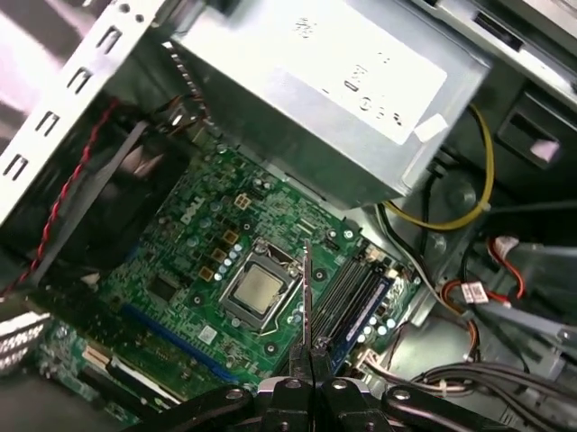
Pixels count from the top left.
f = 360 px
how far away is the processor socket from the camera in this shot About 30.1 centimetres.
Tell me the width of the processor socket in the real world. About 4.8 centimetres.
